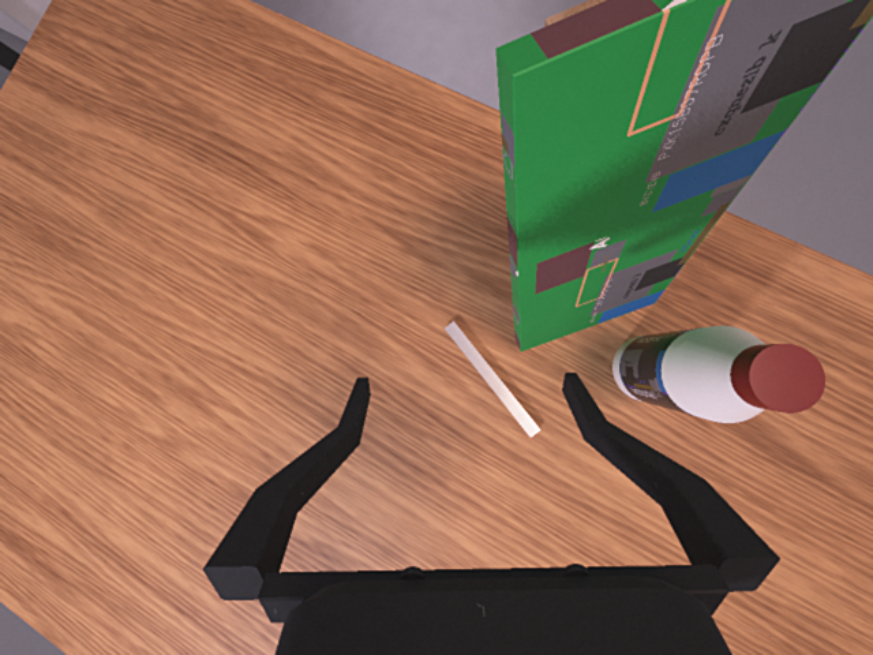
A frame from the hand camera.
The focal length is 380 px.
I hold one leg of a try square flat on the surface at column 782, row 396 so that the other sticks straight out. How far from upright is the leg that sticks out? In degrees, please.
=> 0
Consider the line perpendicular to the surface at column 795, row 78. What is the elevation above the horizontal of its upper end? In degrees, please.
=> 18
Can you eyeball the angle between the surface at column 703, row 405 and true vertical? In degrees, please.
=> 25
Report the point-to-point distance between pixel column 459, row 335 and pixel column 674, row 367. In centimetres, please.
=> 15.5
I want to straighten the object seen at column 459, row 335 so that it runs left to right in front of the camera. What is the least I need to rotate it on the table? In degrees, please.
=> 52
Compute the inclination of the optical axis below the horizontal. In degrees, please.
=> 82
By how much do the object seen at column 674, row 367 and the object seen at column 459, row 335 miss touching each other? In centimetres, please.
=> 7.1
